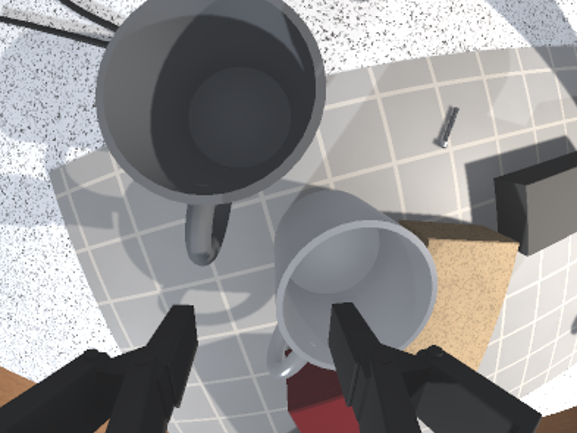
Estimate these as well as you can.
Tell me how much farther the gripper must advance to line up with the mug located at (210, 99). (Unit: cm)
10.6cm
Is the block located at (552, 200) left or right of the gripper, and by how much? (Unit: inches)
8.2in right
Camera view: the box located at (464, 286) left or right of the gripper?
Right
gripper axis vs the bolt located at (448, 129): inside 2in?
No
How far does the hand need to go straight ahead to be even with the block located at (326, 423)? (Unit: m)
0.039m
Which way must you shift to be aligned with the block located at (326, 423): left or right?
Right
